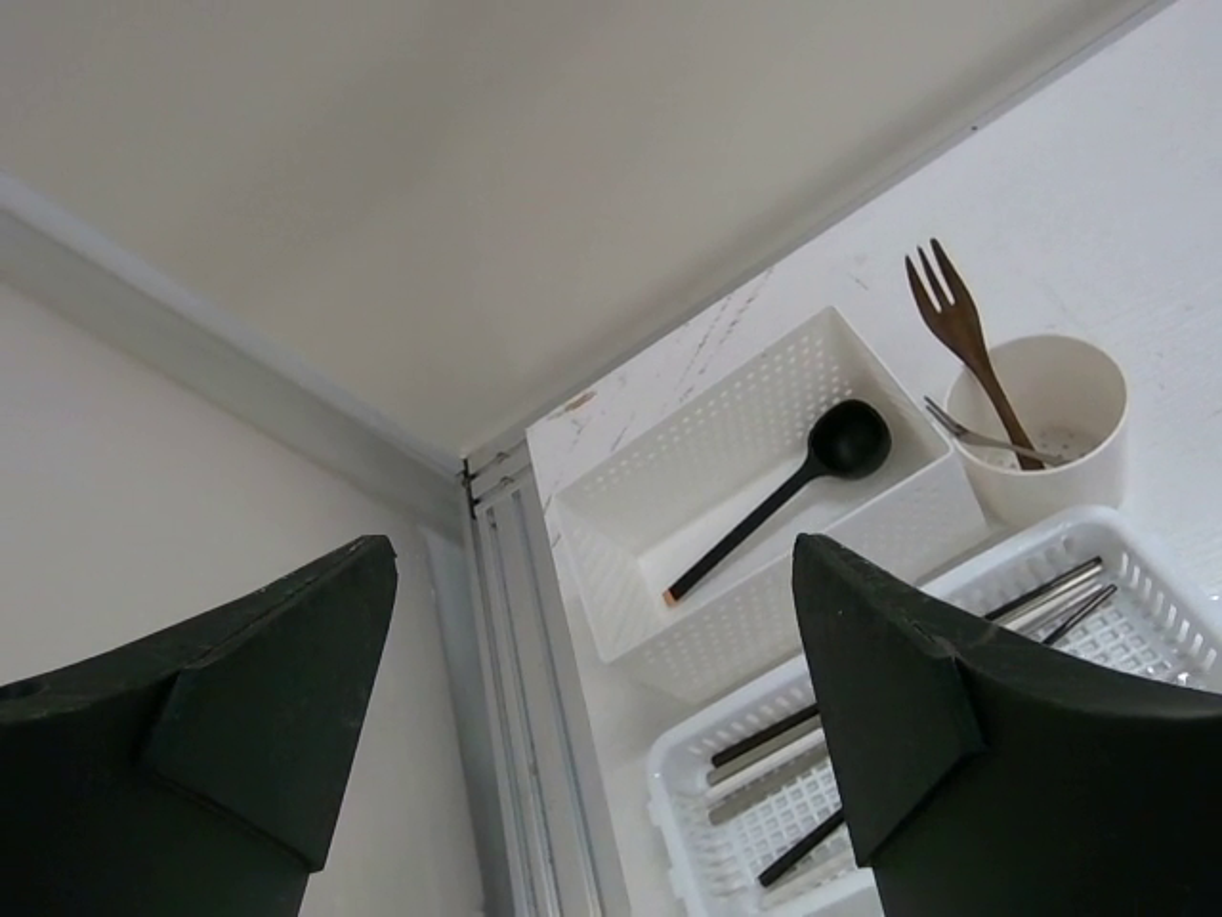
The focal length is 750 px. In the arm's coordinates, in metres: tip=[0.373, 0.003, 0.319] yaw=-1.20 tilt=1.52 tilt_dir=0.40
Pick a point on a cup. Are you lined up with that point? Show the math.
Cup: at (1066, 390)
Spot straight below the gripper: (937, 807)
Error right in the picture ≈ 0.117 m
Error up in the picture ≈ 0.171 m
Picture right, in the arm's axes = (cos(yaw), sin(yaw)) = (cos(-1.20), sin(-1.20)) = (0.362, -0.932)
Picture up, in the arm's axes = (-sin(yaw), cos(yaw)) = (0.932, 0.362)
Move = error right × picture right + error up × picture up = 0.117 × (0.362, -0.932) + 0.171 × (0.932, 0.362) = (0.202, -0.047) m
Target = tip + move = (0.373, 0.003) + (0.202, -0.047) = (0.575, -0.044) m
Length of the move = √(0.202² + (-0.047)²) = 0.207 m
Lined up (within 0.02 m)? 0.207 ≥ 0.02, so no
